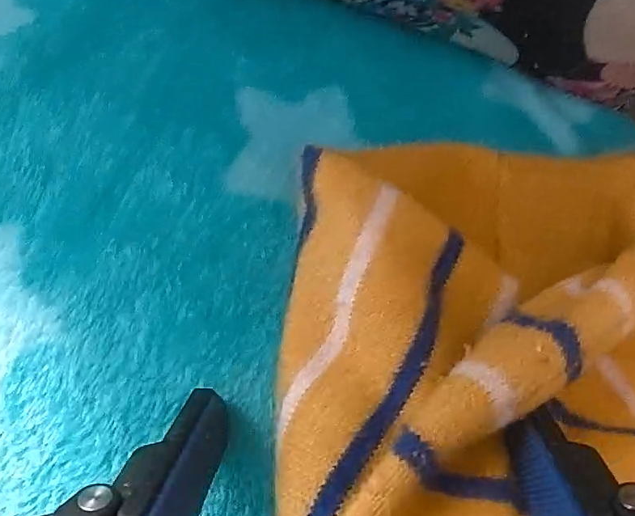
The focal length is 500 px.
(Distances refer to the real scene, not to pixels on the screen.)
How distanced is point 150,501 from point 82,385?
0.054 metres

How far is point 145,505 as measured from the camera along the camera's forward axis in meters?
0.075

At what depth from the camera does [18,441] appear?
110 mm

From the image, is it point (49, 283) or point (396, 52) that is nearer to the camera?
point (49, 283)

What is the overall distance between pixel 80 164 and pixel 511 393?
0.132 m

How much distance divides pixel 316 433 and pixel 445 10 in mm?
134

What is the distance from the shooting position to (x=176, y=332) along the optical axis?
129mm

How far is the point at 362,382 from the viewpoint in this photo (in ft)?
0.349

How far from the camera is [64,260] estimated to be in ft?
0.420

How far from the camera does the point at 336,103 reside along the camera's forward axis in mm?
161

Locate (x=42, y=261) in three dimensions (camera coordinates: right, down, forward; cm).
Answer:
(-7.8, 0.1, 12.6)

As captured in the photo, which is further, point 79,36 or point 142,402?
point 79,36

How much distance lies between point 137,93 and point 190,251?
0.058 m

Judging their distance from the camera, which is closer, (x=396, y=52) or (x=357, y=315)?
(x=357, y=315)

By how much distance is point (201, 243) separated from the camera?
0.138 metres

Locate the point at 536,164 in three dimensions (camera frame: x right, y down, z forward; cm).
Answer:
(7.3, -3.2, 15.3)

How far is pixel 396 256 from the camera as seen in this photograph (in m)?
0.117
